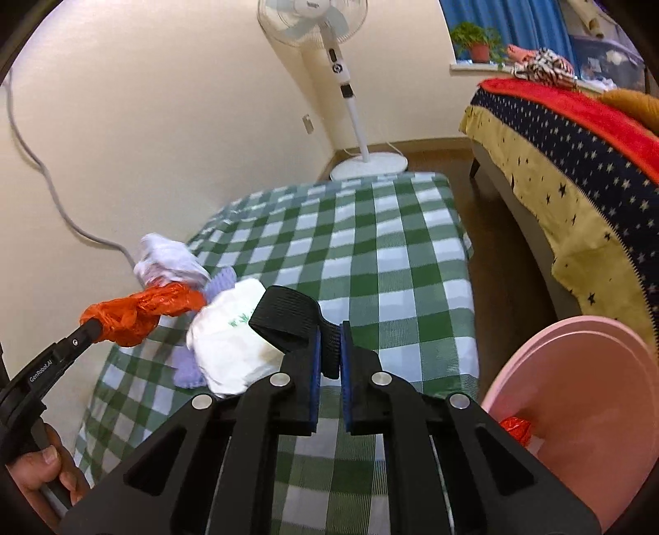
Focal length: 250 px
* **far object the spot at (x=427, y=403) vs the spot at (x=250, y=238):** The spot at (x=250, y=238)
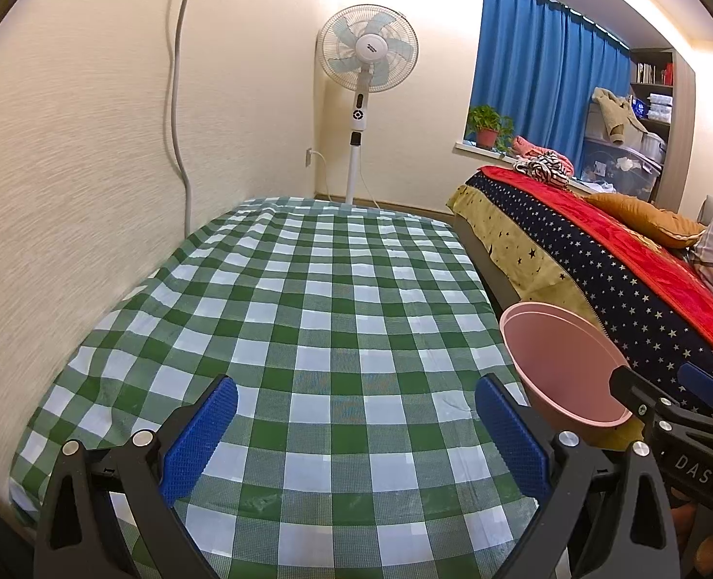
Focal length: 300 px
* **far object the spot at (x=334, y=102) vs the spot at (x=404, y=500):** The spot at (x=334, y=102)
